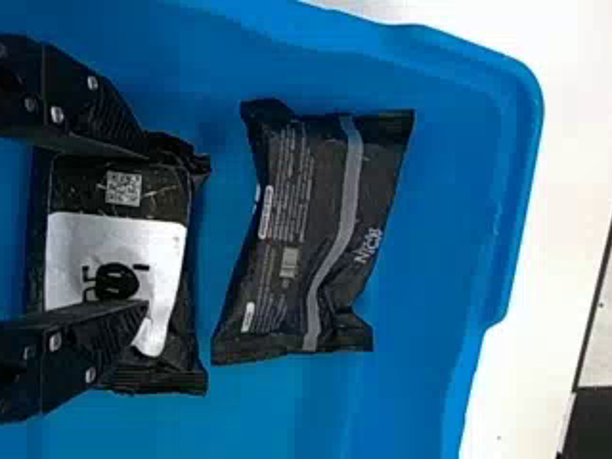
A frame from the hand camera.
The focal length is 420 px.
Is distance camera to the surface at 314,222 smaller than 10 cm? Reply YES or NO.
NO
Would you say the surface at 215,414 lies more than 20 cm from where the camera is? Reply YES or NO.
YES
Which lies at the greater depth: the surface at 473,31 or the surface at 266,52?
surface at 473,31
